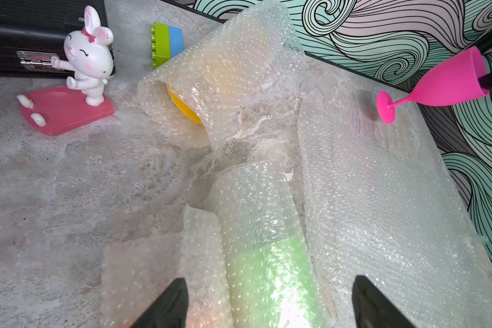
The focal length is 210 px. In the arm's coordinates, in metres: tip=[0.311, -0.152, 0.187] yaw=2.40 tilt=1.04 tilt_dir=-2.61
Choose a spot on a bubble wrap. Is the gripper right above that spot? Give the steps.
Bubble wrap: pixel (277, 303)
Spot straight below the gripper: (216, 284)
Gap right in the image ~ 0.055 m
Gap up in the image ~ -0.014 m
Image right, in the arm's axes = (cos(yaw), sin(yaw)) = (cos(2.40), sin(2.40)) = (-0.737, 0.675)
Image up, in the arm's axes = (-sin(yaw), cos(yaw)) = (-0.675, -0.737)
Move = gap right * image right + gap up * image up = 0.055 * (-0.737, 0.675) + (-0.014) * (-0.675, -0.737) = (-0.031, 0.047) m
Target = tip + move = (0.311, -0.152) + (-0.031, 0.047) = (0.280, -0.105) m
Distance to move = sqrt((-0.031)**2 + 0.047**2) = 0.056 m
Lined up (within 0.02 m)? 0.056 >= 0.02, so no
